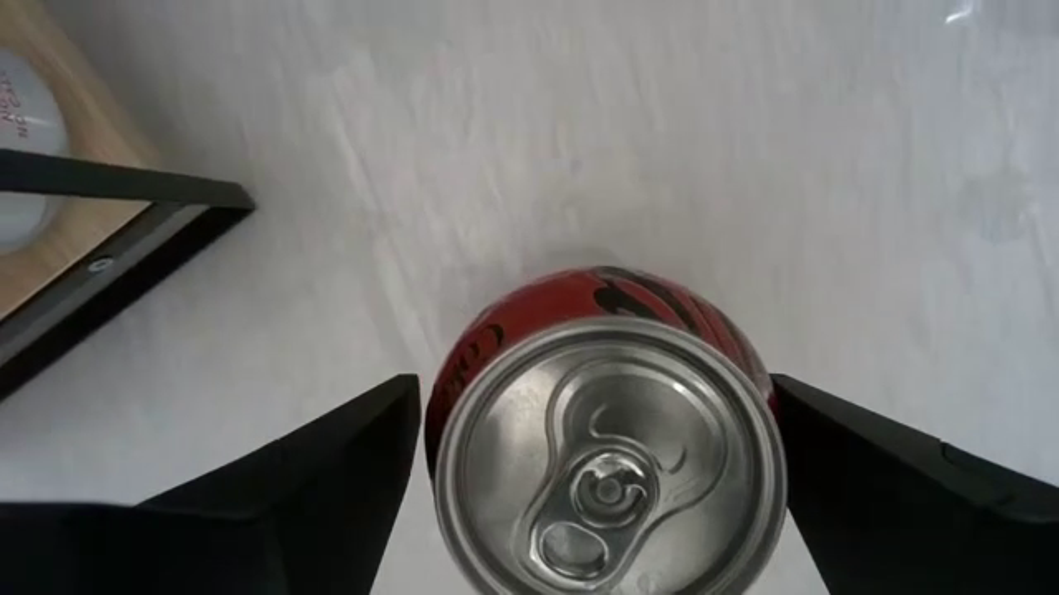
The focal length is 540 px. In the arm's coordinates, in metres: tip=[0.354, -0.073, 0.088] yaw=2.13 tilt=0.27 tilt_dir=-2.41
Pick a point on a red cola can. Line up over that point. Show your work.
Red cola can: at (604, 463)
Where the gripper would land: (584, 396)
Error right in the image ≈ 0.002 m
Error up in the image ≈ -0.004 m
Image right, in the arm's axes = (cos(yaw), sin(yaw)) = (cos(2.13), sin(2.13)) = (-0.531, 0.848)
Image up, in the arm's axes = (-sin(yaw), cos(yaw)) = (-0.848, -0.531)
Move = error right × image right + error up × image up = 0.002 × (-0.531, 0.848) + (-0.004) × (-0.848, -0.531) = (0.002, 0.004) m
Target = tip + move = (0.354, -0.073) + (0.002, 0.004) = (0.356, -0.069) m
Distance to move = √(0.002² + 0.004²) = 0.004 m
Lined up already (within 0.02 m)? 0.004 < 0.02, so yes
